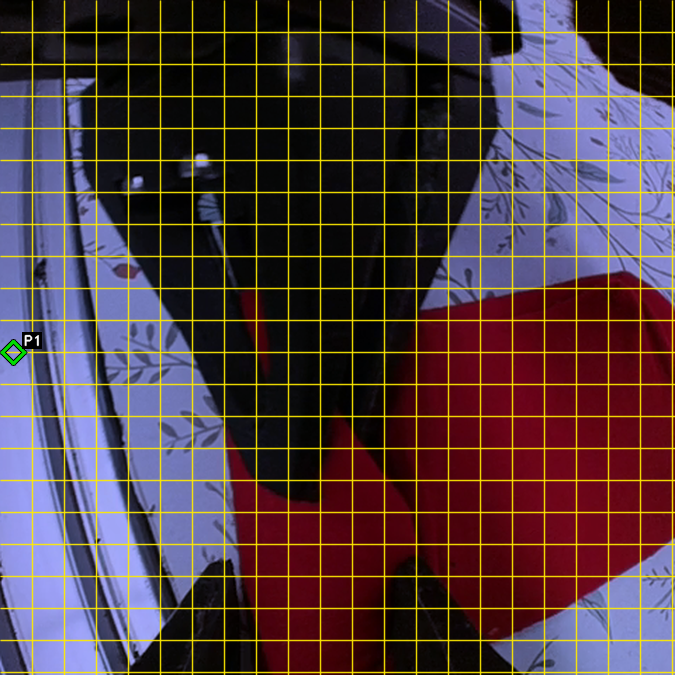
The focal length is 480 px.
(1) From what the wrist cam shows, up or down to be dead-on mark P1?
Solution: up
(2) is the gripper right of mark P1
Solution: yes
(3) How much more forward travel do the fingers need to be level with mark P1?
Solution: 0.05 m
